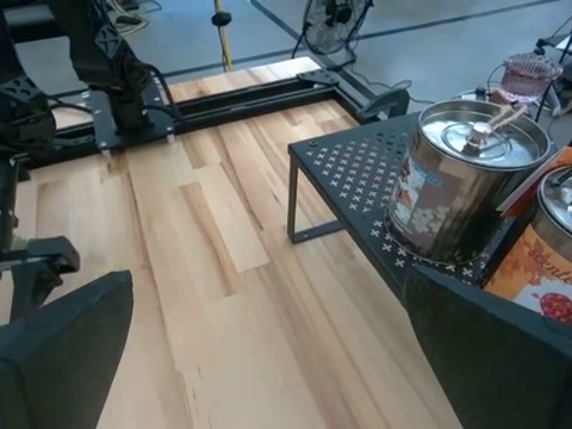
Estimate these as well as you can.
jaw tips to the orange label @ (538,279) forward along the gripper's pointing direction: 8.2 centimetres
lateral correction for the orange label @ (538,279): right
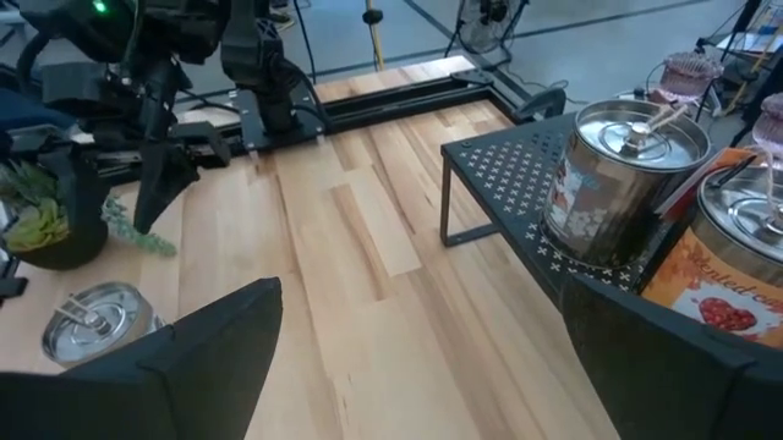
jaw tips to the tin @ (627,164) forward along the gripper's pointing direction: 12.4 centimetres
lateral correction for the orange label @ (697,285): right
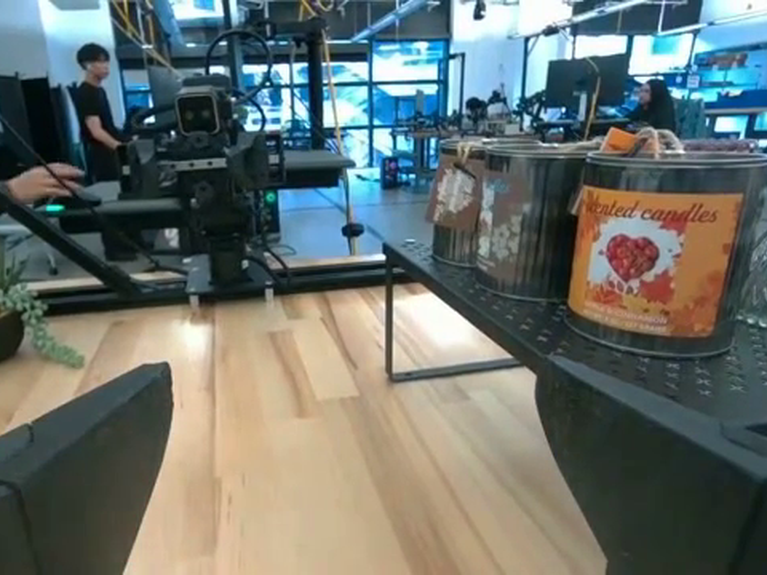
jaw tips to the orange label @ (654,248) forward along the gripper's pointing direction: 13.0 centimetres
lateral correction for the orange label @ (654,248): right
